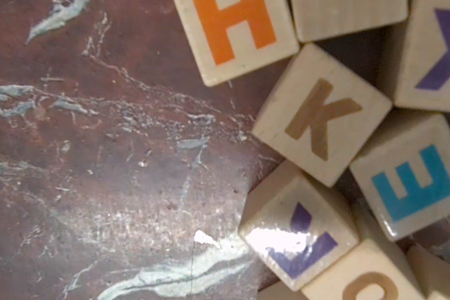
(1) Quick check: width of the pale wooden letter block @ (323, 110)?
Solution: 3.1 cm.
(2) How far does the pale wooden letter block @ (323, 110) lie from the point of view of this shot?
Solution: 11.4 cm.
